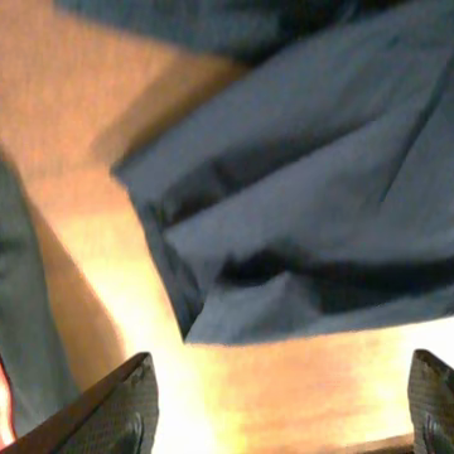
How far is the cloth at pixel (434, 168) laterally from where the fingertips are? Measure in mm.

right: 123

In gripper-forward terms, how far away is the cloth at pixel (434, 168) from the tips? Measure in mm. Digits only.

256

